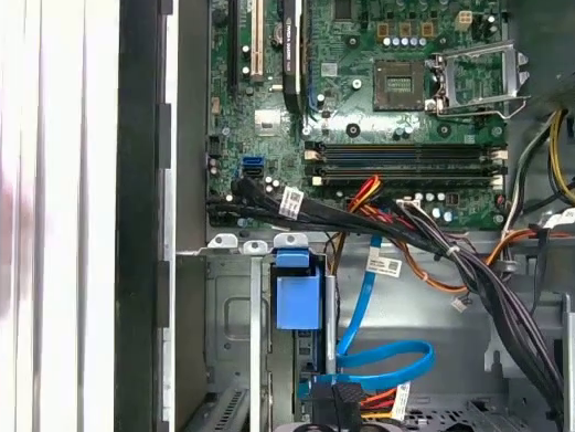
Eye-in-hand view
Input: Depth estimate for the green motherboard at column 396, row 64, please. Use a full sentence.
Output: The image puts the green motherboard at column 396, row 64 at a depth of 36 cm.
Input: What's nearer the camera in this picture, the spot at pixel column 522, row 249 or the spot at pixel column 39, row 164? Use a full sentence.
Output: From the camera's viewpoint, the closer of the spot at pixel column 522, row 249 and the spot at pixel column 39, row 164 is the spot at pixel column 522, row 249.
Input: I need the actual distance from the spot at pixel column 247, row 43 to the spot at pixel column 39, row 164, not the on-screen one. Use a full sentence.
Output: From the spot at pixel column 247, row 43 to the spot at pixel column 39, row 164 it is 21 cm.
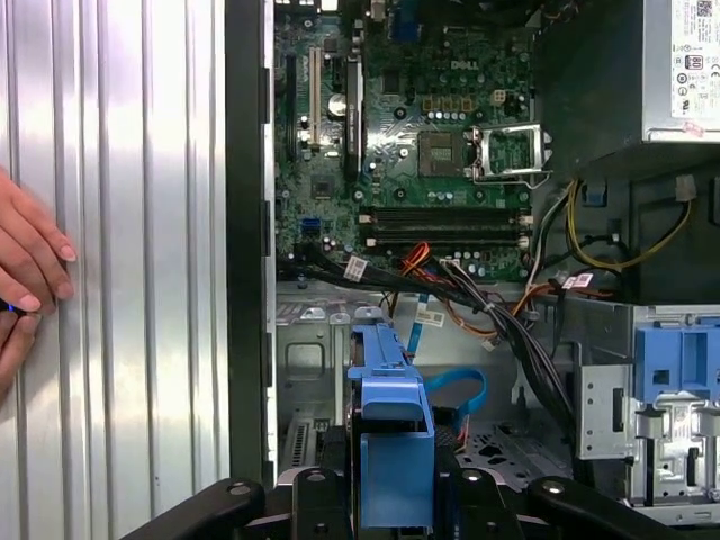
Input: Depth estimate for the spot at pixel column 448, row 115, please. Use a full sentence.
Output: The image puts the spot at pixel column 448, row 115 at a depth of 41 cm.
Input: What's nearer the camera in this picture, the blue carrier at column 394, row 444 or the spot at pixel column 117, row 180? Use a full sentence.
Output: From the camera's viewpoint, the closer of the blue carrier at column 394, row 444 and the spot at pixel column 117, row 180 is the blue carrier at column 394, row 444.
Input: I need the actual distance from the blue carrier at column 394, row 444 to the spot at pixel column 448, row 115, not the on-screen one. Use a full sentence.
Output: From the blue carrier at column 394, row 444 to the spot at pixel column 448, row 115 it is 35 cm.
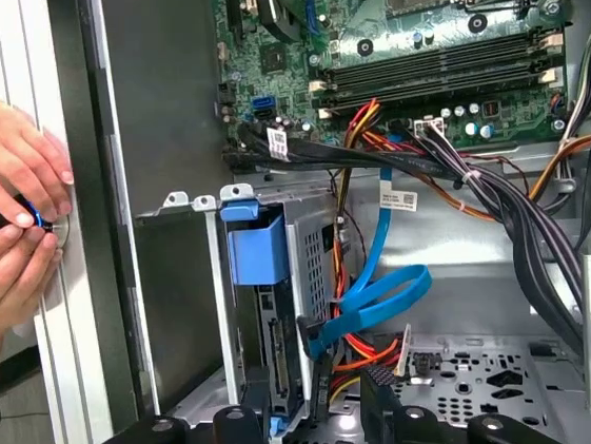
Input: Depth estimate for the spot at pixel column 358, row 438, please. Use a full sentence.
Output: The image puts the spot at pixel column 358, row 438 at a depth of 22 cm.
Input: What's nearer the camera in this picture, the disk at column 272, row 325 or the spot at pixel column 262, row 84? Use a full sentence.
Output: From the camera's viewpoint, the closer of the disk at column 272, row 325 and the spot at pixel column 262, row 84 is the disk at column 272, row 325.
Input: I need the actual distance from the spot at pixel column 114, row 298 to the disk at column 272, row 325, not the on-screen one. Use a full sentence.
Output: From the spot at pixel column 114, row 298 to the disk at column 272, row 325 it is 8 cm.
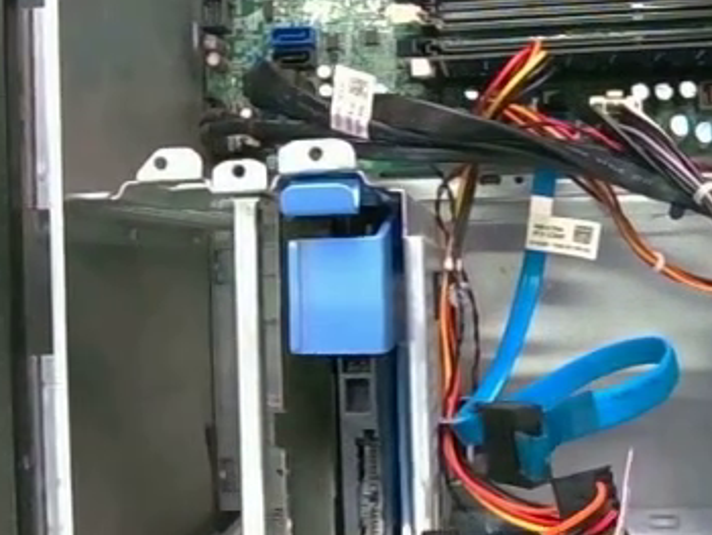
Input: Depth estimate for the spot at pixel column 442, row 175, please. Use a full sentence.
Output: The image puts the spot at pixel column 442, row 175 at a depth of 27 cm.
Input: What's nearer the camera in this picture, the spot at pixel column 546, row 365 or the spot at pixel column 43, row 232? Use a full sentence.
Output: From the camera's viewpoint, the closer of the spot at pixel column 546, row 365 and the spot at pixel column 43, row 232 is the spot at pixel column 43, row 232.
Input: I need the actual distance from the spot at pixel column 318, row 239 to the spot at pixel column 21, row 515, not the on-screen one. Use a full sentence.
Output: From the spot at pixel column 318, row 239 to the spot at pixel column 21, row 515 it is 9 cm.
